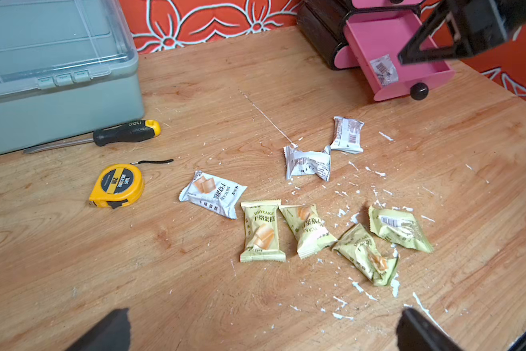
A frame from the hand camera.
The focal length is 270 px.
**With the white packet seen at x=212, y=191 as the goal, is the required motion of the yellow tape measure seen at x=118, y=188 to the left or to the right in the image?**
Right.

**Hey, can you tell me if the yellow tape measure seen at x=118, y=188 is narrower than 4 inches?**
Yes.

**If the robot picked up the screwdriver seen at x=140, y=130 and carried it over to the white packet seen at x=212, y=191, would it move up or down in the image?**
Down.

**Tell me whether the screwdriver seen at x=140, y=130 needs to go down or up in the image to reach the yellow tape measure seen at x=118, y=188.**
Down.

